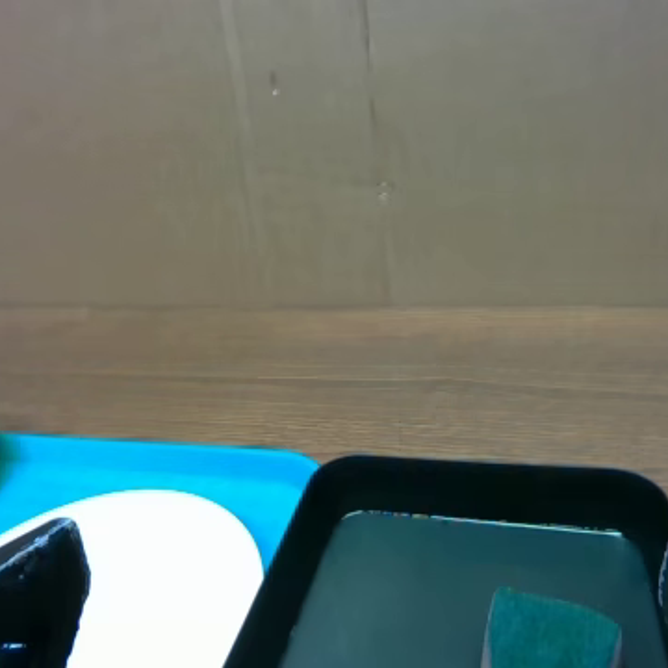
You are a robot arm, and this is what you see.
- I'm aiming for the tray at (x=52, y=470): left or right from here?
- Left
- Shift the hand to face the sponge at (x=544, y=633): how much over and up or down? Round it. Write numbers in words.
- Right seven centimetres / down fifteen centimetres
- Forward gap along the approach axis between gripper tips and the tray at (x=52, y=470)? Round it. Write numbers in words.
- Twenty-eight centimetres
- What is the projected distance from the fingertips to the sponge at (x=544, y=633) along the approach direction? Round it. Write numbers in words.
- Ten centimetres
